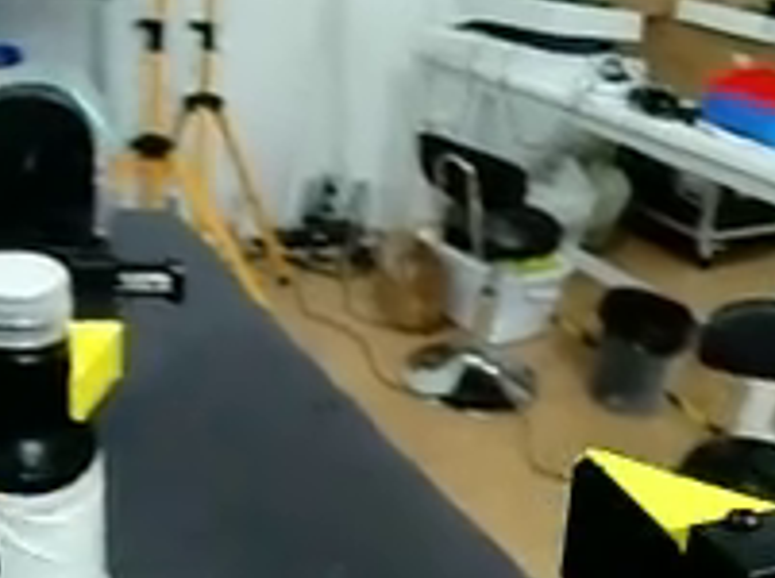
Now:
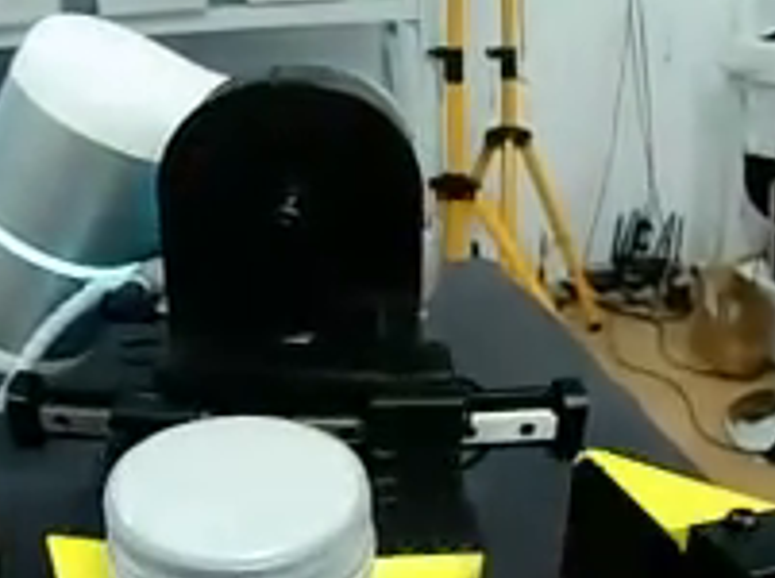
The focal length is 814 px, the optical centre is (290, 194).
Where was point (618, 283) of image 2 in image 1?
[306, 241]
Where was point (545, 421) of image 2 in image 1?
[163, 285]
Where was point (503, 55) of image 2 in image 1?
[203, 28]
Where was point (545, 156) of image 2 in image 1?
[237, 122]
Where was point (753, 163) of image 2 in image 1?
[424, 140]
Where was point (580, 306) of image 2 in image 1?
[269, 260]
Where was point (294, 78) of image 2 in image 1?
[35, 96]
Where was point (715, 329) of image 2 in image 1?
[395, 287]
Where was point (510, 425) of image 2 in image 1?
[144, 286]
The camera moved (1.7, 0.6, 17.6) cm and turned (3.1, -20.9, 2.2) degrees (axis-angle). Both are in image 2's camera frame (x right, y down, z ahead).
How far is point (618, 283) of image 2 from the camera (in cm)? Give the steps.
Match in image 1: (306, 241)
Lens distortion: too large to triangulate
Estimated depth ≈ 230.9 cm
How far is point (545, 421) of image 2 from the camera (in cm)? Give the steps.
Match in image 1: (163, 285)
Lens distortion: too large to triangulate
Estimated depth ≈ 18.8 cm
